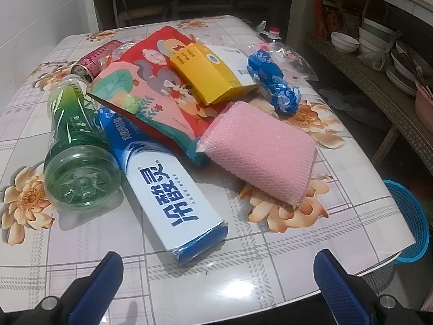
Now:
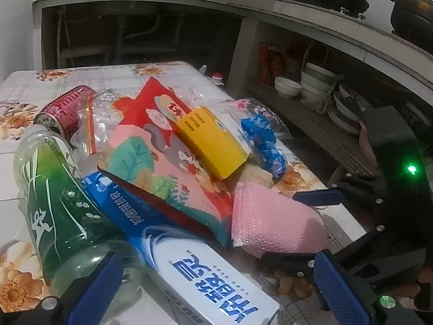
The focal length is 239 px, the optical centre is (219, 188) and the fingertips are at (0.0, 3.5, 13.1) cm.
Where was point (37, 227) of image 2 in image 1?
[49, 142]
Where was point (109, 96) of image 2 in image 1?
[128, 45]
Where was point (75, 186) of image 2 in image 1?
[81, 113]
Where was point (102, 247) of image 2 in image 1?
[79, 147]
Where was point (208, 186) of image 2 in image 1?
[191, 109]
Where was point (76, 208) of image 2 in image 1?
[74, 126]
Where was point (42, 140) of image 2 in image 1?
[67, 84]
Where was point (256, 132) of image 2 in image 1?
[260, 67]
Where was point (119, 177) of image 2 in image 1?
[101, 98]
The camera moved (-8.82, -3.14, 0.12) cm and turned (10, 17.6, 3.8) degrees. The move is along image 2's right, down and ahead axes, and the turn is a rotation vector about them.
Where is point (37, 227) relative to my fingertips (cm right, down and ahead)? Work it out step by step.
Same point in image 1: (49, 142)
Lens distortion: too large to triangulate
Depth by eye ≈ 13.2 cm
Right of the camera ≈ -13.0 cm
Down from the camera ≈ 2.8 cm
Offset = (right, down, depth) - fingertips = (-13.0, 2.8, 13.2) - (0.0, 3.5, 13.1) = (-13.0, -0.7, 0.1) cm
Between the fingers? no
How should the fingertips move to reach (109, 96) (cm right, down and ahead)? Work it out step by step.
Same point in image 1: (128, 45)
Lens distortion: too large to triangulate
Depth by eye ≈ 24.4 cm
Right of the camera ≈ -12.9 cm
Down from the camera ≈ -10.7 cm
Offset = (right, down, depth) - fingertips = (-12.9, -10.7, 24.4) - (0.0, 3.5, 13.1) = (-12.9, -14.2, 11.3) cm
Between the fingers? no
